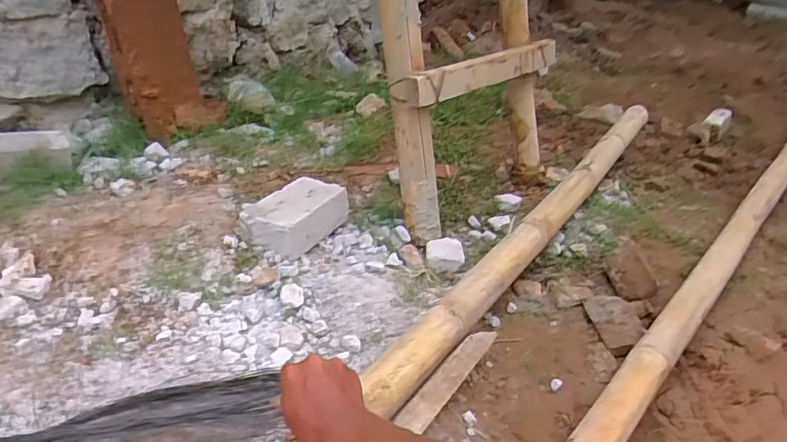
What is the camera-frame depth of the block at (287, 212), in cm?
107.9
